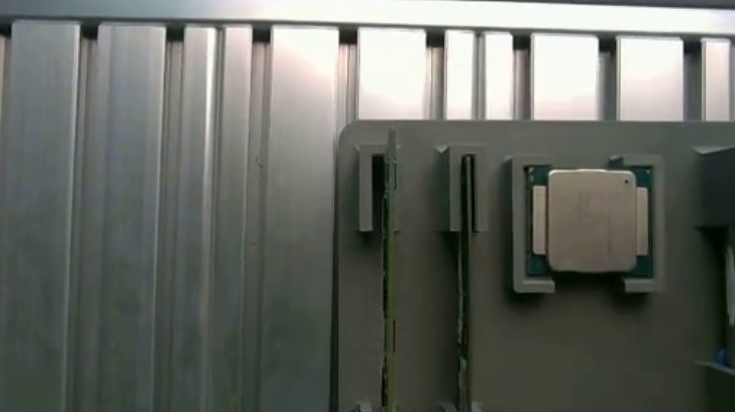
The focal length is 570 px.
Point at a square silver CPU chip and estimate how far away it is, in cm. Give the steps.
Position in the image: (591, 213)
Edge pixels: (591, 169), (591, 272)
Span in pixels = 272 − 169 = 103 px
Real span ≈ 4.3 cm
Depth = focal length × real span ÷ span in pixels = 570 × 4.3 ÷ 103 = 23.8 cm
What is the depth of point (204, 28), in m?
0.260
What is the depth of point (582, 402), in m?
0.248
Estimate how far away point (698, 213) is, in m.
0.252
